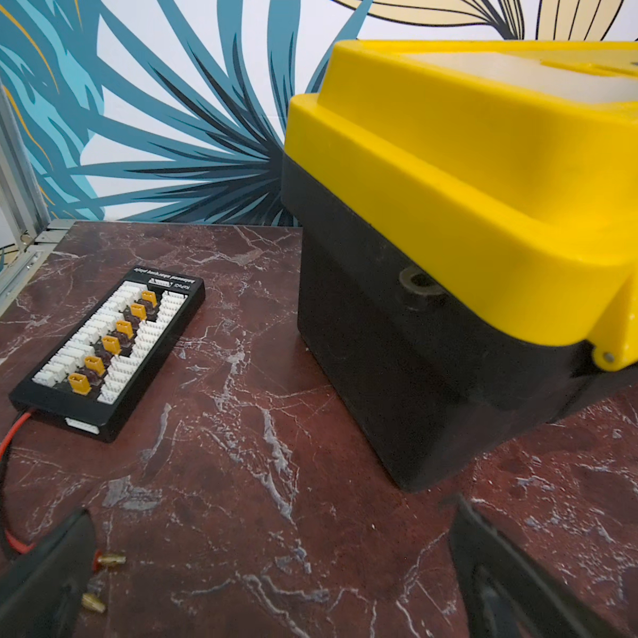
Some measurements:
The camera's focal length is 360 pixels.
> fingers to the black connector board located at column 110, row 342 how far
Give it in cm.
19.0
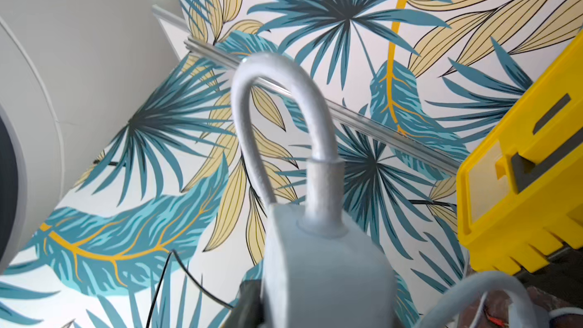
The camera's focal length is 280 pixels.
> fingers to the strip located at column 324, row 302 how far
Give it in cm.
3.7
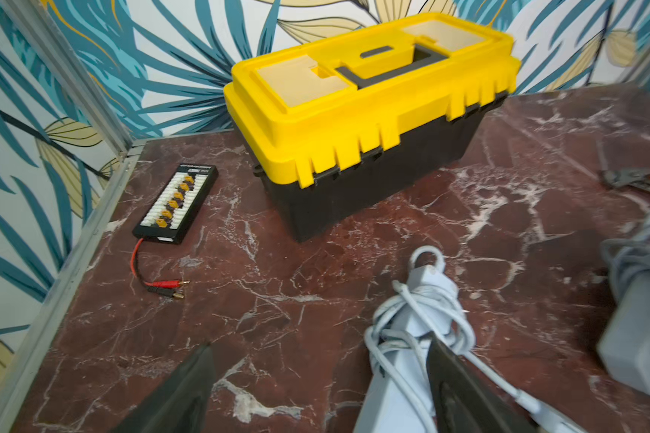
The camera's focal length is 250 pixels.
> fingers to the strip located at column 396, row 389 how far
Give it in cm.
15.8
